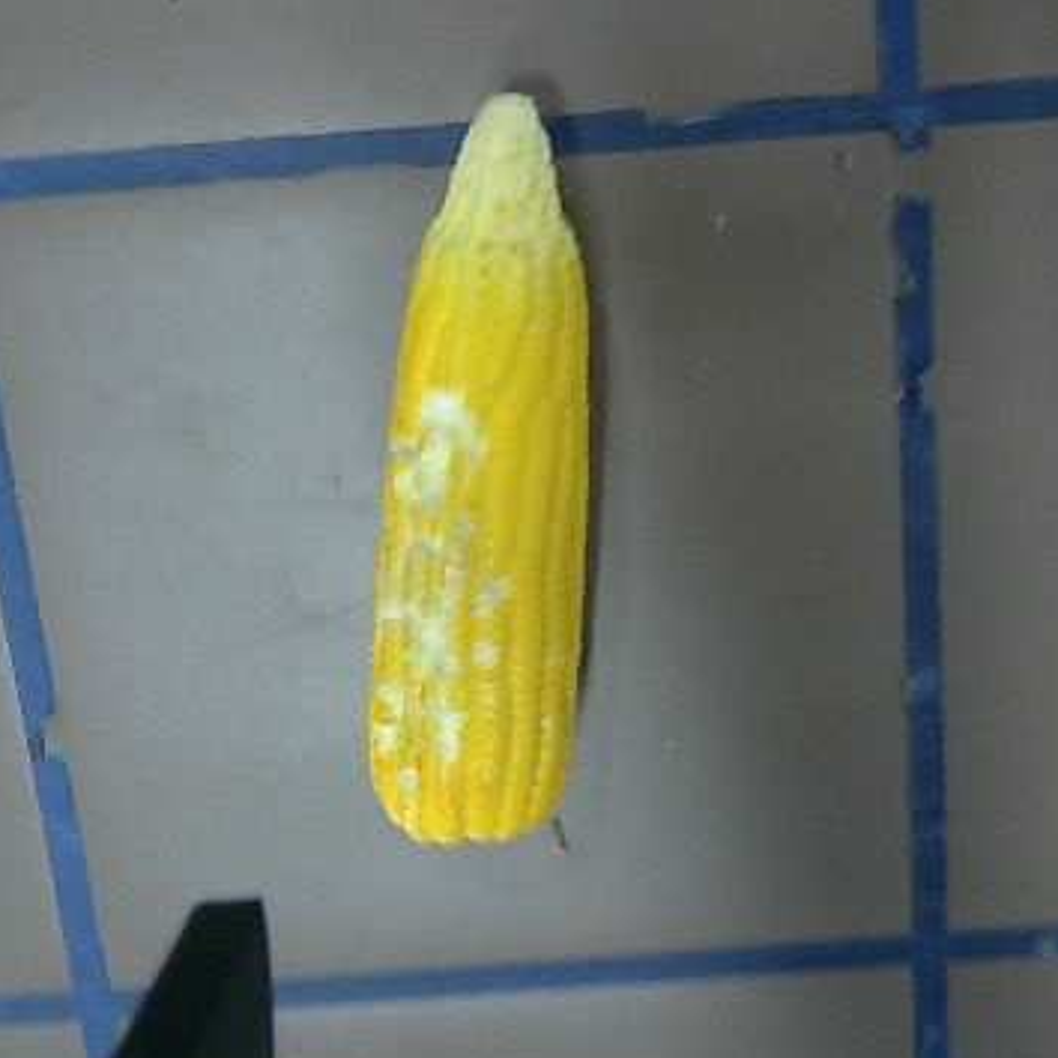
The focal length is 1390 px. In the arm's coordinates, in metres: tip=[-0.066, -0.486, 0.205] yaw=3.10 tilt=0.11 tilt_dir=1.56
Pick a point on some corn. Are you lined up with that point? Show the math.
Corn: at (482, 539)
Going straight down, the gripper lands at: (622, 479)
Offset right in the picture ≈ -0.033 m
Offset up in the picture ≈ -0.001 m
Picture right, in the arm's axes = (cos(yaw), sin(yaw)) = (cos(3.10), sin(3.10)) = (-0.999, 0.042)
Picture up, in the arm's axes = (-sin(yaw), cos(yaw)) = (-0.042, -0.999)
Move = offset right * picture right + offset up * picture up = -0.033 * (-0.999, 0.042) + (-0.001) * (-0.042, -0.999) = (0.033, 0.000) m
Goal = tip + move = (-0.066, -0.486) + (0.033, 0.000) = (-0.033, -0.486) m
Length of the move = sqrt(0.033^2 + 0.000^2) = 0.033 m
Lined up (within 0.02 m)? 0.033 >= 0.02, so no
